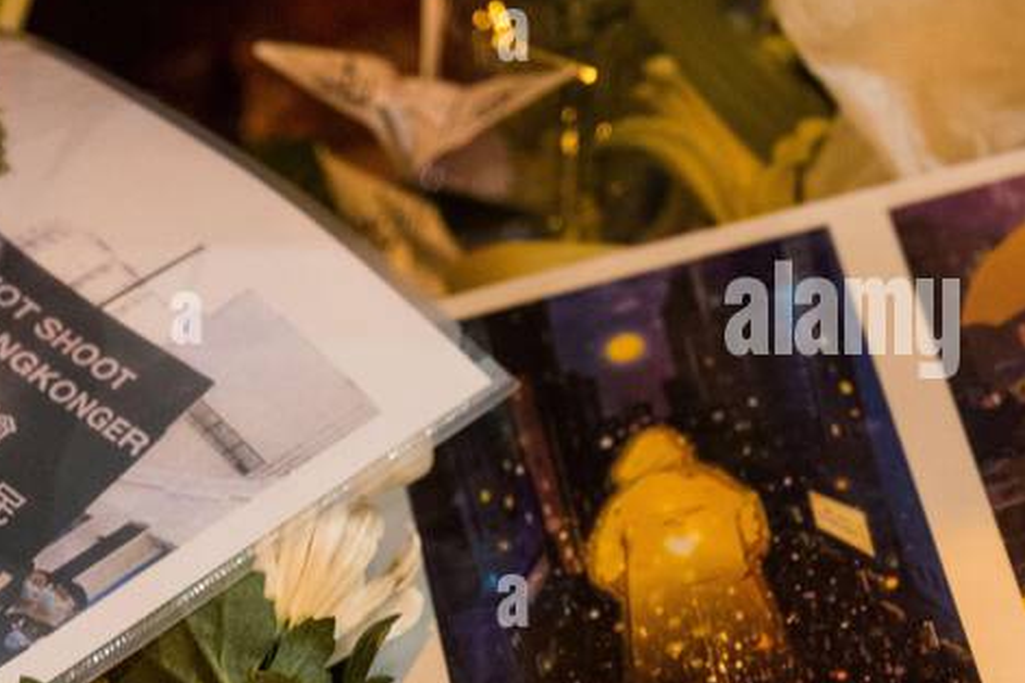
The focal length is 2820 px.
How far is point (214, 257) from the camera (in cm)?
61.2
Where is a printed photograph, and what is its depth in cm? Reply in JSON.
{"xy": [690, 605], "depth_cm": 59.5}
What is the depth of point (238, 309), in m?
0.60
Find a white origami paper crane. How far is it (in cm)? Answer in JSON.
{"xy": [410, 98], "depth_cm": 69.3}
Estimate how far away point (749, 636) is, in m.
0.59
